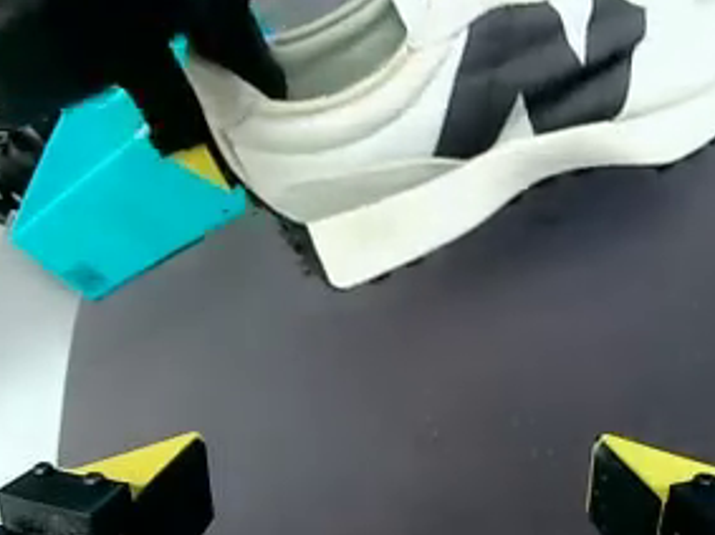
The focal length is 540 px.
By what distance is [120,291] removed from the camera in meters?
0.591

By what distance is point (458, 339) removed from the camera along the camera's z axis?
351 millimetres

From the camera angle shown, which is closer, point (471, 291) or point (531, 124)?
point (531, 124)

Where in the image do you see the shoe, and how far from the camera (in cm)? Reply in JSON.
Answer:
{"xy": [534, 54], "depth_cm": 17.4}

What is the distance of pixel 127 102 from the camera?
0.803 meters

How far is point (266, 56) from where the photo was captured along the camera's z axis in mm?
187

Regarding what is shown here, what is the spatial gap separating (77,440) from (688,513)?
56.9 centimetres

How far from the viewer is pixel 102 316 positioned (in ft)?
1.912

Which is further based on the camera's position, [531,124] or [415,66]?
[531,124]

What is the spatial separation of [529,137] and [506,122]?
0.61 inches

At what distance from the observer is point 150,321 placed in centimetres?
53.0

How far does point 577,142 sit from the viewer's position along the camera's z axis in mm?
198

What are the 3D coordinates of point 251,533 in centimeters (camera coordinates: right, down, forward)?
(-7.8, 19.0, 34.3)

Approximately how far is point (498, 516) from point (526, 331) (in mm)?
119

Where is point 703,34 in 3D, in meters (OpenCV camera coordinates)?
(0.137, -0.093, 0.166)

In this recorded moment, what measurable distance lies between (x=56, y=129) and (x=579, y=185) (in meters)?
0.664

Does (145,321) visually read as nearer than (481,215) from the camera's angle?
No

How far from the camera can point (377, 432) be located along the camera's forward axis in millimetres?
343
